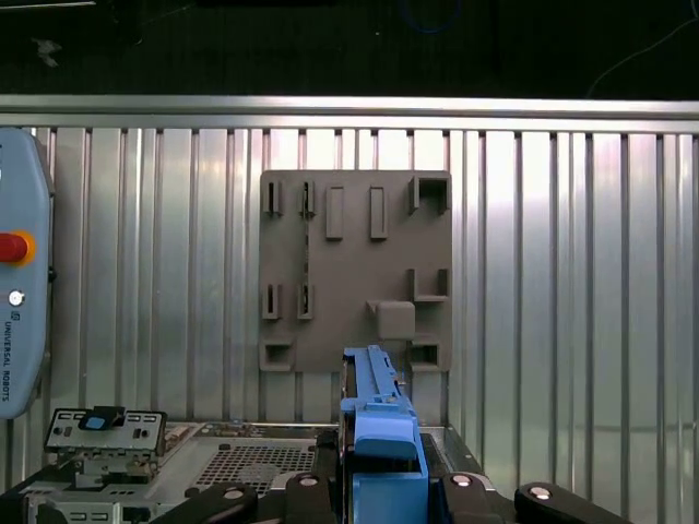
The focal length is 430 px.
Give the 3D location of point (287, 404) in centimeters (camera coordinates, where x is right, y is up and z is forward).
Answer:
(-6.7, -14.9, 46.7)

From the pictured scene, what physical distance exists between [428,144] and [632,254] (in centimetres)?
25.7

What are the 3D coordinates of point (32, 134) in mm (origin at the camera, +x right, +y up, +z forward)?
(-330, 138, 443)

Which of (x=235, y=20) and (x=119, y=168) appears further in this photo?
(x=235, y=20)

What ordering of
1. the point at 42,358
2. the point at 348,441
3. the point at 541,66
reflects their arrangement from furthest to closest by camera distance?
the point at 541,66 → the point at 42,358 → the point at 348,441

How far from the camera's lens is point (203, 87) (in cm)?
129.0

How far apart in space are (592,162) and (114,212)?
1.744ft

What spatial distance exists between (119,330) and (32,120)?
0.820 ft

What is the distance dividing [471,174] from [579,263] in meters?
0.155

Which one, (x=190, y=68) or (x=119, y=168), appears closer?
(x=119, y=168)

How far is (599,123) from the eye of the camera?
0.472 metres

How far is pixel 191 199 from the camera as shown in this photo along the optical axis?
0.471 meters

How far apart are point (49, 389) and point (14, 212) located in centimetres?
19.3

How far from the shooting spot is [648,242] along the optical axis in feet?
1.556

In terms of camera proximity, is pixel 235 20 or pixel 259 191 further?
pixel 235 20

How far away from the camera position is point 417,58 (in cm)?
128.3

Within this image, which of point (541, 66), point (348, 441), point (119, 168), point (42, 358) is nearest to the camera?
point (348, 441)

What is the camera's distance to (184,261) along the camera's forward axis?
47.0cm

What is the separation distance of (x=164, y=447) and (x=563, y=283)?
1.394 ft

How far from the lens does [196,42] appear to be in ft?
4.218

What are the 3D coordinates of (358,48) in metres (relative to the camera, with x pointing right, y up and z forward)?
(0.027, 0.655, 1.284)

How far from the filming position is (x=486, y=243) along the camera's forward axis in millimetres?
473

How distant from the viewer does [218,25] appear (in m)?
1.285
